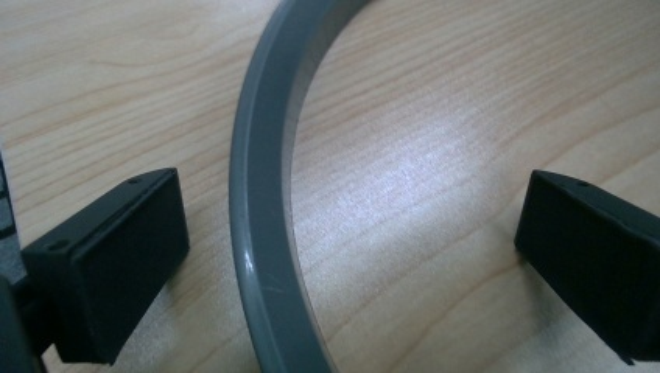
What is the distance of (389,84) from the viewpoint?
0.385 ft

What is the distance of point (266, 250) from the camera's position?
0.074 m

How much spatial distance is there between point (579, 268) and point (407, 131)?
6.0 cm

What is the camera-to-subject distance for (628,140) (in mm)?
110

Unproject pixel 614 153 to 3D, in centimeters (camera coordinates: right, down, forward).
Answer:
(9.3, -1.1, 10.8)

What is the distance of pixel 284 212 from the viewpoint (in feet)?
0.263

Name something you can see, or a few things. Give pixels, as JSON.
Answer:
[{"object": "grey ring", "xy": [260, 233]}]

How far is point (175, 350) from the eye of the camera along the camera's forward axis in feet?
0.276

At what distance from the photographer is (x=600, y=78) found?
120 millimetres

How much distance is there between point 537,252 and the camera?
80 millimetres

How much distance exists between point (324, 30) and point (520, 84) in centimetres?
7.2

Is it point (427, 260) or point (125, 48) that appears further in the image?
point (125, 48)

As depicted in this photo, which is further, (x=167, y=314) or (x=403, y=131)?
(x=403, y=131)

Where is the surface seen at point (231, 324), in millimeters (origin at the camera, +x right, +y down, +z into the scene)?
(-25, 36, 87)

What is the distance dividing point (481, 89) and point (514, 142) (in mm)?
22

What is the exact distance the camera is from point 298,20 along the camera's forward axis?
10.2cm

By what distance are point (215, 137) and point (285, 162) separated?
3.1cm
